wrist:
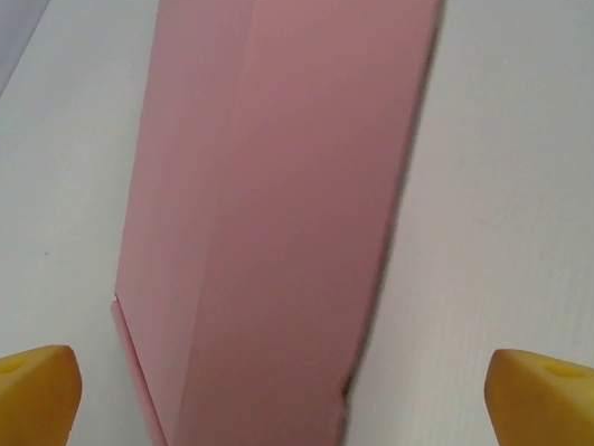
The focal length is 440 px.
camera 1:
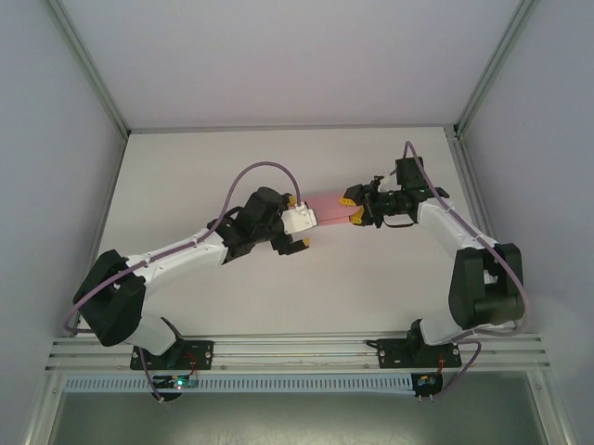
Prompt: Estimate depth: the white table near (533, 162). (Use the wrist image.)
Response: 226 millimeters from the camera.

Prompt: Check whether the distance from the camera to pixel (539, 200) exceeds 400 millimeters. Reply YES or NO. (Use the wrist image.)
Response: NO

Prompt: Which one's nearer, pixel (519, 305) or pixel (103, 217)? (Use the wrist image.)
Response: Pixel (519, 305), by the look of it.

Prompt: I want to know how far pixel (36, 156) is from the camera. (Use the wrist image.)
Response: Its depth is about 388 millimeters.

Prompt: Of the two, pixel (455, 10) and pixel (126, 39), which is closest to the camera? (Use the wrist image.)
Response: That would be pixel (455, 10).

